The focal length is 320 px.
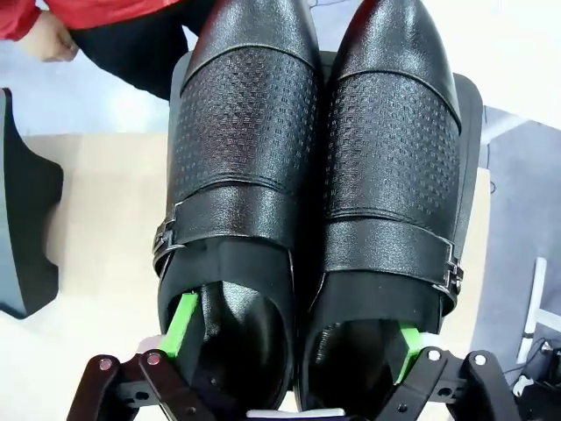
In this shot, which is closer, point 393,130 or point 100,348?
point 393,130

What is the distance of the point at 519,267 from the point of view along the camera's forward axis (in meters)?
1.104

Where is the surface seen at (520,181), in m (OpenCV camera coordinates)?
(1.055, -0.157, 1.116)

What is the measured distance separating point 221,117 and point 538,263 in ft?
5.074

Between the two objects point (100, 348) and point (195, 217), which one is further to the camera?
point (100, 348)

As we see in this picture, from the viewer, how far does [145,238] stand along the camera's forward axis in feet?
1.018

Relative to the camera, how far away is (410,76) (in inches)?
4.43

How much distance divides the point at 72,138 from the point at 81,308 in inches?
8.26

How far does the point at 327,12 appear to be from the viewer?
121.3cm

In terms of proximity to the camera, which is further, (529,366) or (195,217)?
(529,366)

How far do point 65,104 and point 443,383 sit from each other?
1637 millimetres

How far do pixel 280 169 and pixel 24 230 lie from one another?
31.9cm

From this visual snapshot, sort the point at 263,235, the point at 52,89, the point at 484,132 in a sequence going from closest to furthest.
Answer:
the point at 263,235, the point at 484,132, the point at 52,89

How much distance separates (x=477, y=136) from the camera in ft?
0.583

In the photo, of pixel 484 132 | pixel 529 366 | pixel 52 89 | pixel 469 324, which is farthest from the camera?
pixel 52 89

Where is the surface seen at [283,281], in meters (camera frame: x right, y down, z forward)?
(0.001, 0.022, 0.106)

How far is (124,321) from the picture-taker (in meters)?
0.308

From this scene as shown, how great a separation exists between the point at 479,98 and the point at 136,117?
1.236m

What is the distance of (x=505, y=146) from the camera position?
1128mm

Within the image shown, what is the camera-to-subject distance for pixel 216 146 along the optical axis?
113 millimetres

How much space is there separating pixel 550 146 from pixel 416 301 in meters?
1.642

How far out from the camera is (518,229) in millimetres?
1111

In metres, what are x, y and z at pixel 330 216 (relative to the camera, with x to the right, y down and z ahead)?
(0.018, 0.000, 0.113)
